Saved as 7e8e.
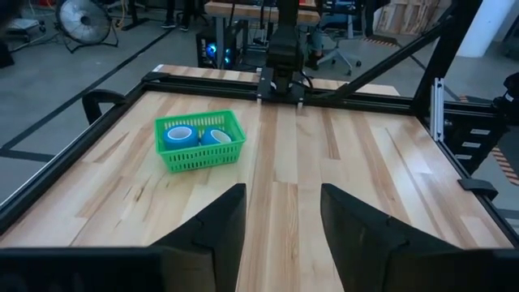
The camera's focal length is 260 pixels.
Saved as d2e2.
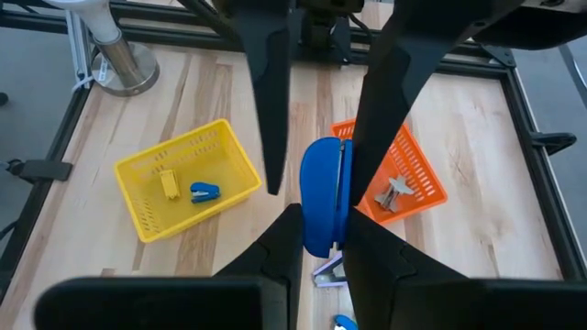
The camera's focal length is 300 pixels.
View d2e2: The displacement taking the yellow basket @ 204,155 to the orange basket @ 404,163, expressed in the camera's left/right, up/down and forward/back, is 29.7 cm to the right, 1.2 cm down and 0.9 cm forward.
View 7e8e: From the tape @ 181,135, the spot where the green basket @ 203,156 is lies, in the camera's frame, 4.6 cm to the right, 3.9 cm down and 2.5 cm back.
